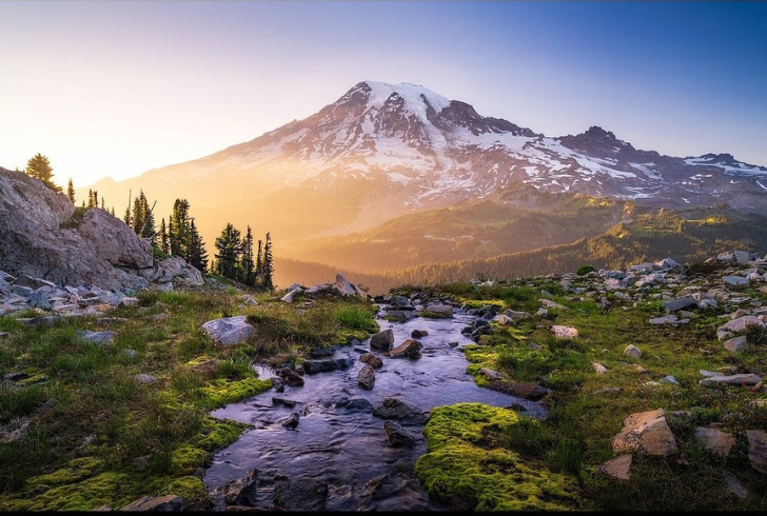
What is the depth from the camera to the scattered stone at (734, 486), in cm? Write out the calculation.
Opposite edges: (723, 473), (747, 497)
Physical span parallel to the image plane ≈ 40.5 cm
Span in the image = √((747 − 723)² + (497 − 473)²) = 34 px
Focal length ≈ 400 px
Distance from the camera = focal length × physical span / span in the image = 400 × 40.5 / 34 = 476.5 cm
